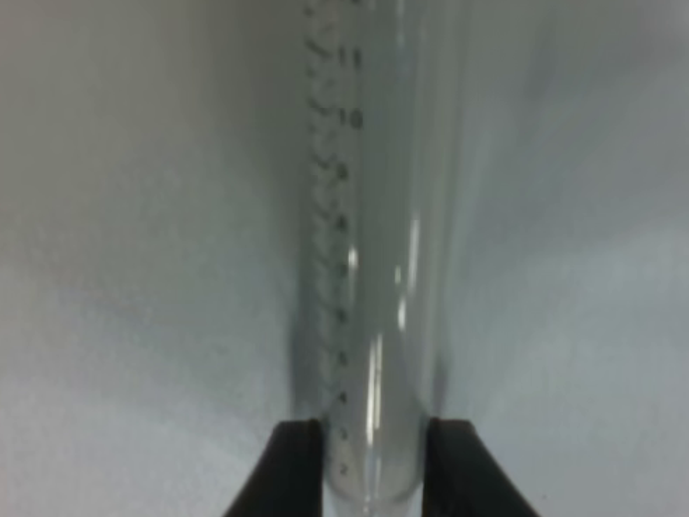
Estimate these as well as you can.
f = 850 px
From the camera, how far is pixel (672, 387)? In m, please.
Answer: Roughly 0.132 meters
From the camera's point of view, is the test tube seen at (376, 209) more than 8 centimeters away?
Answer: Yes
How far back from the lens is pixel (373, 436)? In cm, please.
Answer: Roughly 13.2 centimeters
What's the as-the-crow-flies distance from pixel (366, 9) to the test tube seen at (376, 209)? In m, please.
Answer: Roughly 0.027 meters
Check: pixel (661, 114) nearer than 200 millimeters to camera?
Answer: Yes
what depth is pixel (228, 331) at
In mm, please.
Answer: Roughly 124 millimeters
